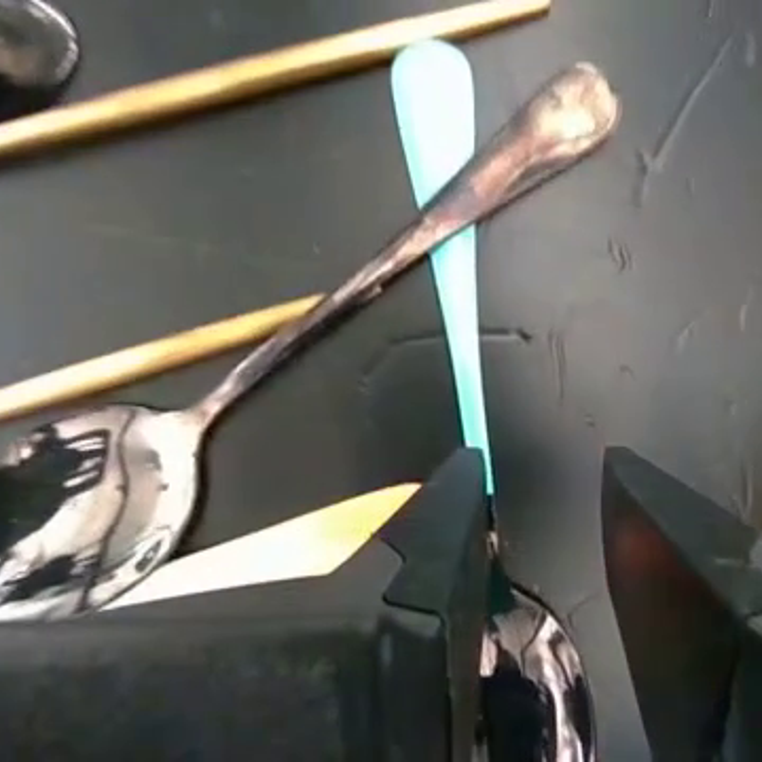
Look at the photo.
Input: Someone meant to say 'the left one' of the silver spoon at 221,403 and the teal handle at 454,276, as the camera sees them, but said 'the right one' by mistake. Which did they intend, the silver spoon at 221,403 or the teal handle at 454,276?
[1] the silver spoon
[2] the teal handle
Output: 1
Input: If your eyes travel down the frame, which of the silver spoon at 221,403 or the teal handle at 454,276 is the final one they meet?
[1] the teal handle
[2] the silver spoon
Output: 2
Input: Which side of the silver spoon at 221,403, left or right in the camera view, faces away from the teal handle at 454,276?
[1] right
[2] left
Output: 2
